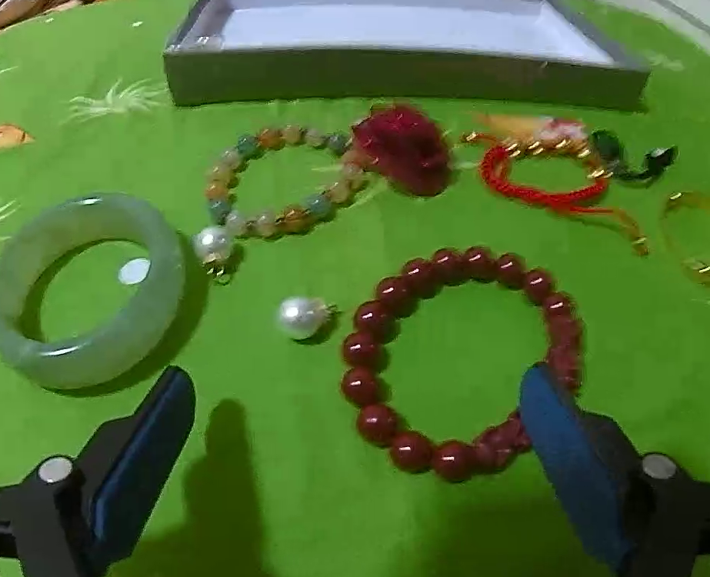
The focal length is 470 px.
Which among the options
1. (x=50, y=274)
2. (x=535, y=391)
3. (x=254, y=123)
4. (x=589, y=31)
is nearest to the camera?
(x=535, y=391)

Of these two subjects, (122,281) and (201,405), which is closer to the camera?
(201,405)

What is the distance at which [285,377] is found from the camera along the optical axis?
5.53 inches

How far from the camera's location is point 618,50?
0.26 meters

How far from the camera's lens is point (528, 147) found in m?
0.22

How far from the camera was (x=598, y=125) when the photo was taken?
0.798ft

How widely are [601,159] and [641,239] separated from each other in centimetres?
6.1

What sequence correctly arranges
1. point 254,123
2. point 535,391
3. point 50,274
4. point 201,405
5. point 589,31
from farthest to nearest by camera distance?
point 589,31 > point 254,123 > point 50,274 > point 201,405 > point 535,391

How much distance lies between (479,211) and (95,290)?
154 millimetres

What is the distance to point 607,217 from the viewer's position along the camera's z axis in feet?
0.63

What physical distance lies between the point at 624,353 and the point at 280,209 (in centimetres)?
14.1

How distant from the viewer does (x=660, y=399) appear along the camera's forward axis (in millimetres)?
136

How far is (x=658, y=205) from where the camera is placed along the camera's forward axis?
0.655ft

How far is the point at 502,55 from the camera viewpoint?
0.740ft

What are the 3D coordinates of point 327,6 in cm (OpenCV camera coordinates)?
(-2.3, -23.0, 34.0)

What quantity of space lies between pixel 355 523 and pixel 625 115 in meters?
0.28

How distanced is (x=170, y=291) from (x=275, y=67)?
142 millimetres

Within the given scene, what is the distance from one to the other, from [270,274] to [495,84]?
0.563ft

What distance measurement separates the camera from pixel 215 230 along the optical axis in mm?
161

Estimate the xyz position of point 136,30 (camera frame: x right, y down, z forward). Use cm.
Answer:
(-18.1, -20.7, 31.8)

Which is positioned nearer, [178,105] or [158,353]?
[158,353]

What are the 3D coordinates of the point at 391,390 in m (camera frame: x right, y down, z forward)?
(0.011, 0.030, 0.139)

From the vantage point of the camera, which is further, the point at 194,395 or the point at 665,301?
the point at 665,301
